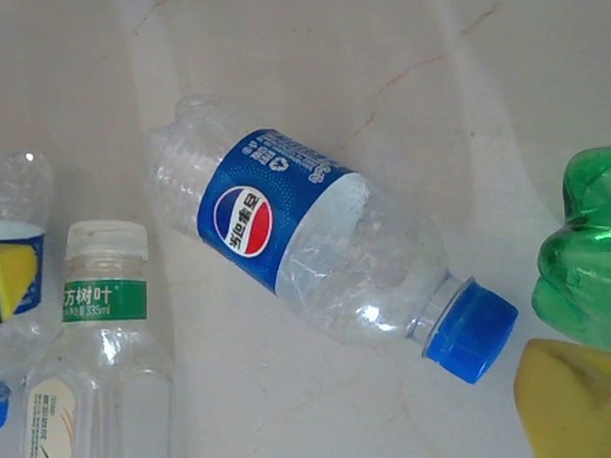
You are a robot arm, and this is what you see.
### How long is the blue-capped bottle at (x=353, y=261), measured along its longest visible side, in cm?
14.9 cm

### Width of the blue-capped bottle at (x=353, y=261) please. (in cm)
5.4 cm

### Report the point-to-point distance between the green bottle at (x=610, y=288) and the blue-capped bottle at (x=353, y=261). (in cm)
7.3 cm

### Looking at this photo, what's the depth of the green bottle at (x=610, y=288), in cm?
13.9 cm

